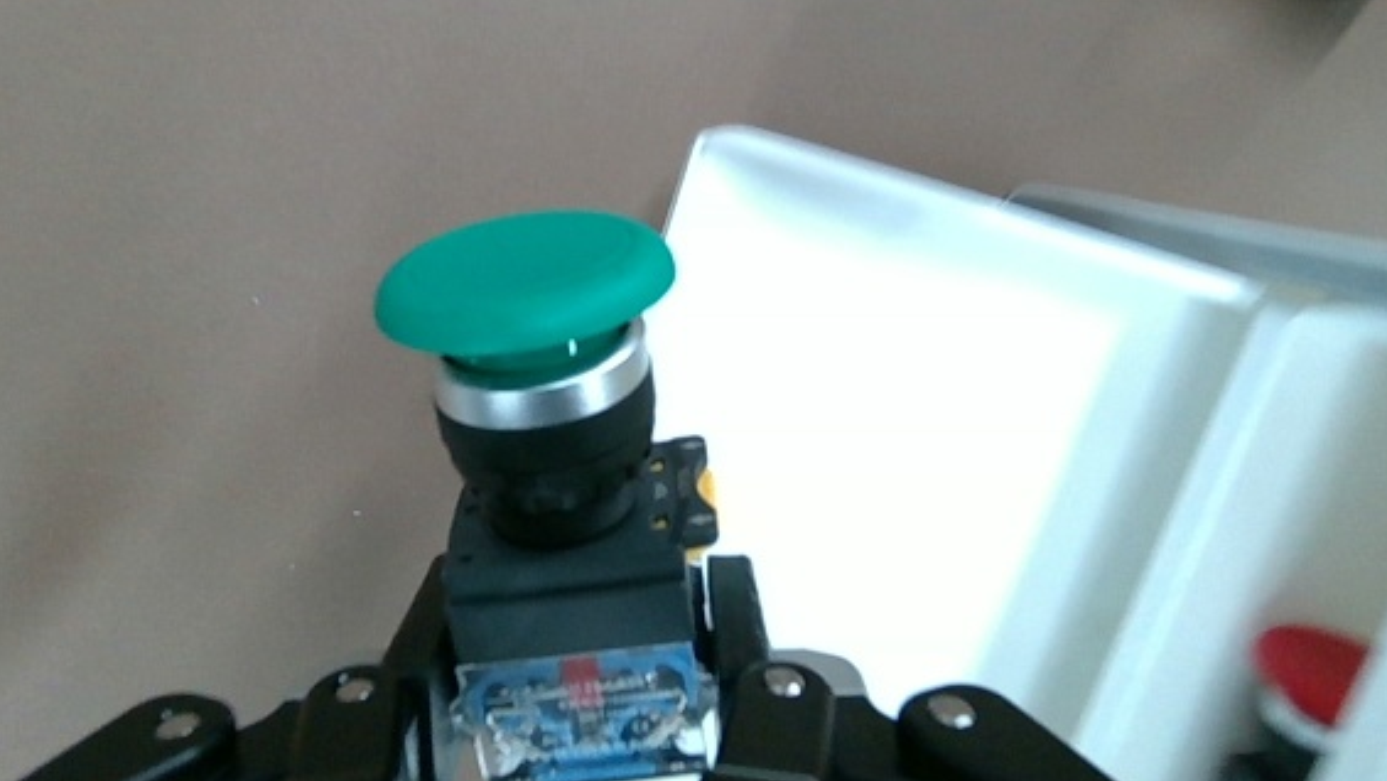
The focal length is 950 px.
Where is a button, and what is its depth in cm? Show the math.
Location: (529, 308)
Edge pixels: (376, 292), (664, 292)
Size in the image = 664 - 376 = 288 px
Real size ~ 4.0 cm
Distance = focal length * real size / size in the image = 950 * 4.0 / 288 = 13.2 cm
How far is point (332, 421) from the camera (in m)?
0.38
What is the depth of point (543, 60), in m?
0.36
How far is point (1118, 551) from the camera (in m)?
0.31
